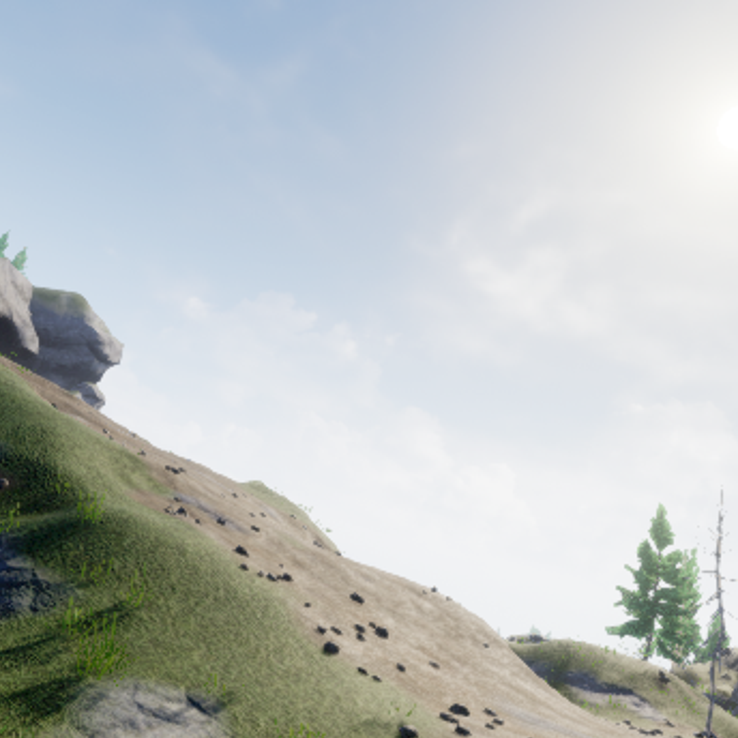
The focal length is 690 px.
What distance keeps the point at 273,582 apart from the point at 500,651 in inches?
282

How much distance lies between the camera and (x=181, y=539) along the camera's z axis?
13.4 metres

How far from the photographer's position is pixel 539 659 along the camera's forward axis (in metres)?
31.6

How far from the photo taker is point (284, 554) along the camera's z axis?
17.2 m

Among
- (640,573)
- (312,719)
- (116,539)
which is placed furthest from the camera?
(640,573)

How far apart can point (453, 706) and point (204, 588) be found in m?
4.71

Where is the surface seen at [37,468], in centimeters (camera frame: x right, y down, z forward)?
(-755, 234, 1544)

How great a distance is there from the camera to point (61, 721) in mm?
7147

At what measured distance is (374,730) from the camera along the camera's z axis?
8.69m

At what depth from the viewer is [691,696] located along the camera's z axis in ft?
94.6

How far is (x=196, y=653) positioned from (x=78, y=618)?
1.80m

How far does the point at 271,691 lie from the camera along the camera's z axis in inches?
358

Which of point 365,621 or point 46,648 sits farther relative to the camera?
point 365,621

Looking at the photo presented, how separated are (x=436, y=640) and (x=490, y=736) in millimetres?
6049

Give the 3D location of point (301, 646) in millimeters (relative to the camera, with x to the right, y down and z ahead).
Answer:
(-1118, 4613, 10960)

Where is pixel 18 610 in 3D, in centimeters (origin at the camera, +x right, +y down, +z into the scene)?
(-505, 351, 960)

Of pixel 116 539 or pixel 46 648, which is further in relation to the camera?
pixel 116 539

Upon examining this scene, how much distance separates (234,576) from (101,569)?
2534 mm

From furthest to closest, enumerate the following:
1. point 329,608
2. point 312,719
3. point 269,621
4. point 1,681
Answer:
1. point 329,608
2. point 269,621
3. point 312,719
4. point 1,681

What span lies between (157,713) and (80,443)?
1147 cm

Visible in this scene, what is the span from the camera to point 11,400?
62.9ft

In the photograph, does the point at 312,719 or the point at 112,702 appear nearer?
the point at 112,702

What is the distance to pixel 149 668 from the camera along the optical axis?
882cm
